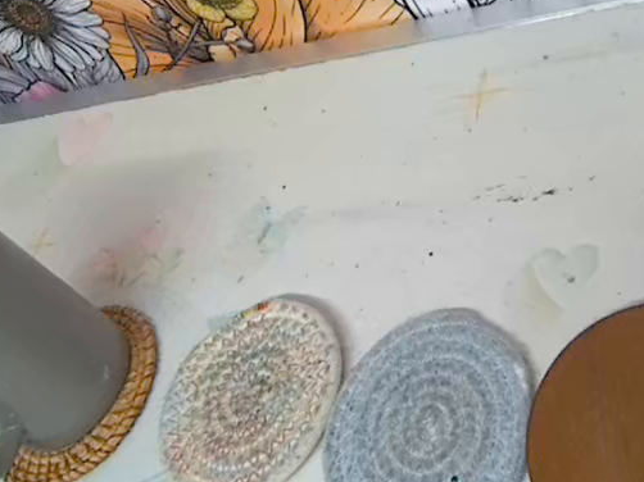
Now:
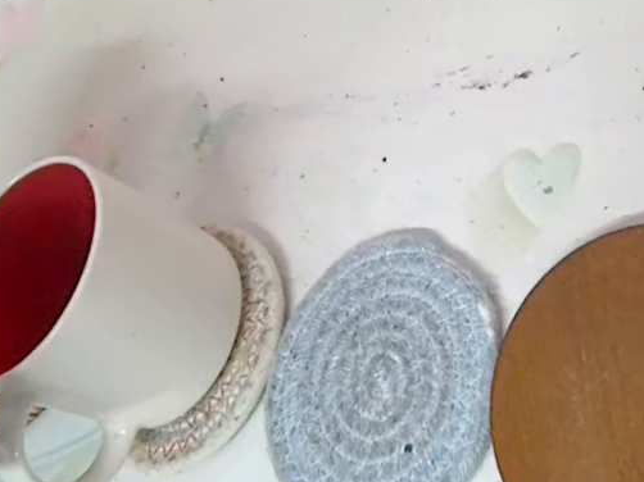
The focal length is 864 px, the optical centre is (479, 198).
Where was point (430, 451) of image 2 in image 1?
[474, 481]
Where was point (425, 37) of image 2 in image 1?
[466, 160]
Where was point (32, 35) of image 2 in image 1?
[101, 145]
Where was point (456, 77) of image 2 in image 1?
[493, 192]
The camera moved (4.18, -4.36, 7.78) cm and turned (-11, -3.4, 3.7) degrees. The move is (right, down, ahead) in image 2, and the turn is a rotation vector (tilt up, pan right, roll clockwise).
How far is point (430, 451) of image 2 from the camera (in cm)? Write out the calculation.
Match in image 1: (474, 481)
Lens distortion: small, but non-square pixels can throw off triangulation
Depth by eye ≈ 30.6 cm
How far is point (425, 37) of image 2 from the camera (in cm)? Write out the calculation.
Match in image 1: (466, 160)
Lens distortion: small, but non-square pixels can throw off triangulation
Depth by eye ≈ 39.6 cm
